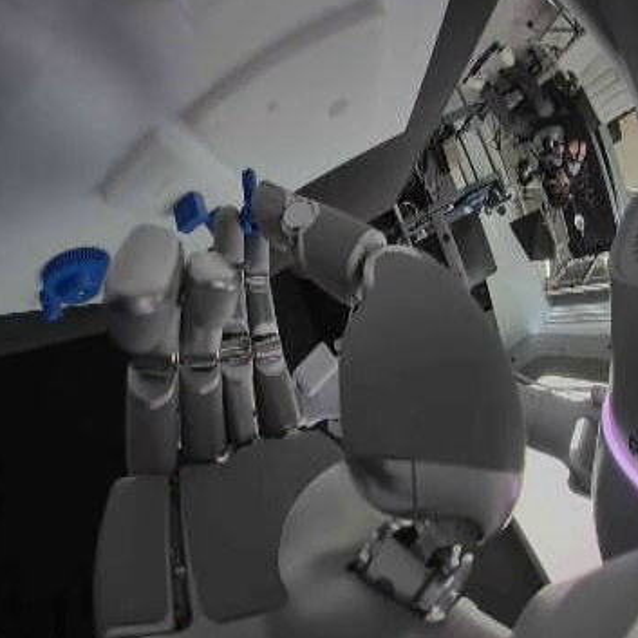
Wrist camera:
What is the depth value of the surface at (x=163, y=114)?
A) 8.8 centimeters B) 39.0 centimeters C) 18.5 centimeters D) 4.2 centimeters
A)
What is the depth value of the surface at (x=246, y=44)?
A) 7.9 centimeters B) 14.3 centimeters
A)
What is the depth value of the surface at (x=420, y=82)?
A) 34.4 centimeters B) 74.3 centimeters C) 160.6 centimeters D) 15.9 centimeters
D)
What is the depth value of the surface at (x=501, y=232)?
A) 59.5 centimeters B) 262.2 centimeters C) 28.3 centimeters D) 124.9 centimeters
B)
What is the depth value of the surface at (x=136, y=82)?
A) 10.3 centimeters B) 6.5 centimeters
B)
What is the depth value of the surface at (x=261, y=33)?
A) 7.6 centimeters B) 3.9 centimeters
A)
